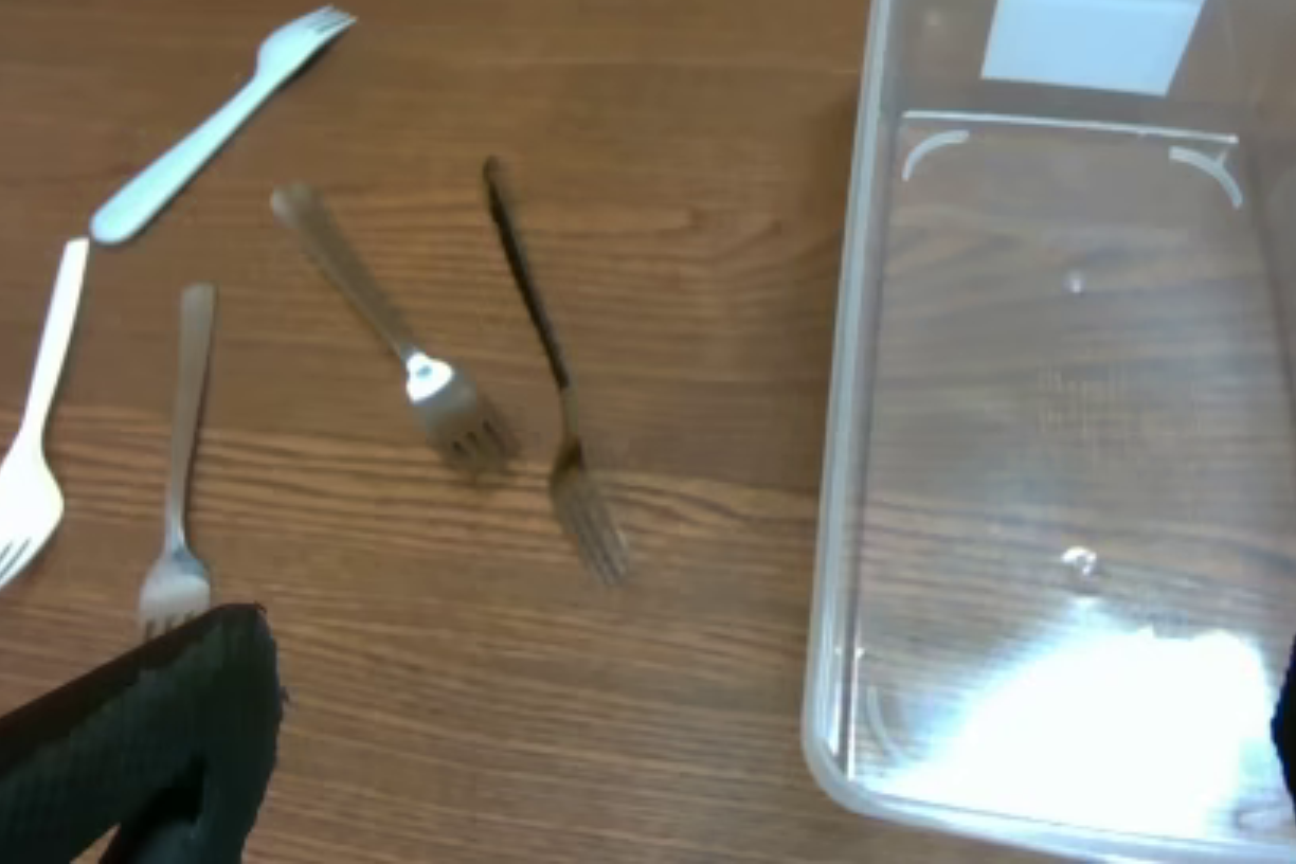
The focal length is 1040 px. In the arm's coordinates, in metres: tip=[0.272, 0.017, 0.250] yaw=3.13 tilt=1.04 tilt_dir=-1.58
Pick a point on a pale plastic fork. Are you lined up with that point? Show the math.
Pale plastic fork: at (23, 509)
Spot straight below the gripper: below the picture
Offset right in the picture ≈ -0.278 m
Offset up in the picture ≈ 0.114 m
Picture right, in the arm's axes = (cos(yaw), sin(yaw)) = (cos(3.13), sin(3.13)) = (-1.000, 0.012)
Picture up, in the arm's axes = (-sin(yaw), cos(yaw)) = (-0.012, -1.000)
Move = offset right × picture right + offset up × picture up = -0.278 × (-1.000, 0.012) + 0.114 × (-0.012, -1.000) = (0.277, -0.117) m
New position = tip + move = (0.272, 0.017) + (0.277, -0.117) = (0.549, -0.100) m
Length of the move = √(0.277² + (-0.117)²) = 0.301 m
Lined up (within 0.02 m)? 0.301 ≥ 0.02, so no
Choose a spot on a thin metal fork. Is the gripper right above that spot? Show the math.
Thin metal fork: at (459, 420)
Spot straight below the gripper: below the picture
Offset right in the picture ≈ -0.124 m
Offset up in the picture ≈ 0.151 m
Picture right, in the arm's axes = (cos(yaw), sin(yaw)) = (cos(3.13), sin(3.13)) = (-1.000, 0.012)
Picture up, in the arm's axes = (-sin(yaw), cos(yaw)) = (-0.012, -1.000)
Move = offset right × picture right + offset up × picture up = -0.124 × (-1.000, 0.012) + 0.151 × (-0.012, -1.000) = (0.122, -0.152) m
New position = tip + move = (0.272, 0.017) + (0.122, -0.152) = (0.394, -0.135) m
Length of the move = √(0.122² + (-0.152)²) = 0.195 m
Lined up (within 0.02 m)? 0.195 ≥ 0.02, so no
